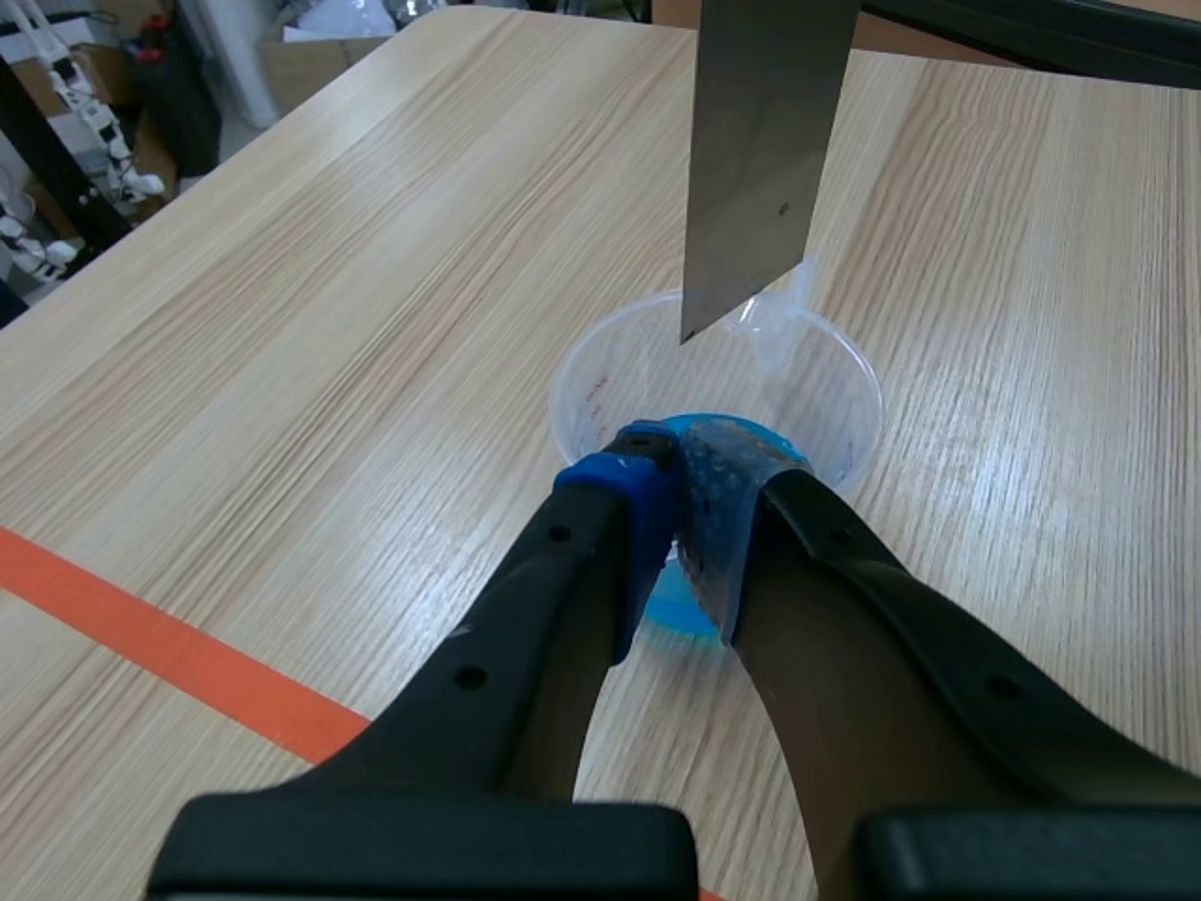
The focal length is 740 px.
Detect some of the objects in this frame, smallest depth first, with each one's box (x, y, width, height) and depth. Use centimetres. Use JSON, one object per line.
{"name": "clear plastic measuring cup", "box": [550, 291, 334, 343], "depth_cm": 24.5}
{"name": "orange tape strip", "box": [0, 527, 370, 235], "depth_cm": 25.2}
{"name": "cardboard box", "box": [13, 45, 124, 71], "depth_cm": 181.8}
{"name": "cardboard box", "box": [259, 26, 129, 87], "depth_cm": 205.0}

